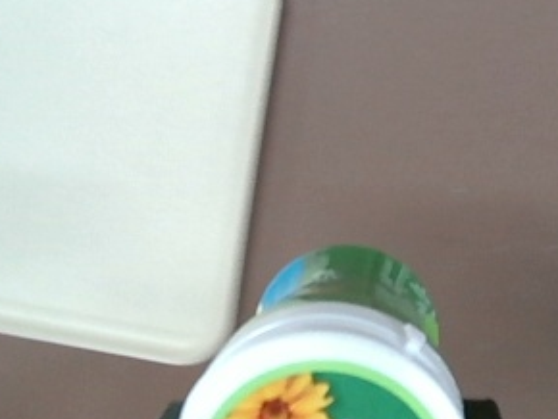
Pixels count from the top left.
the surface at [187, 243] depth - 48 cm
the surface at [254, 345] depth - 13 cm
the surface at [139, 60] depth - 46 cm
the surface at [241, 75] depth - 45 cm
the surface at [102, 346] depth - 51 cm
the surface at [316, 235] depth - 47 cm
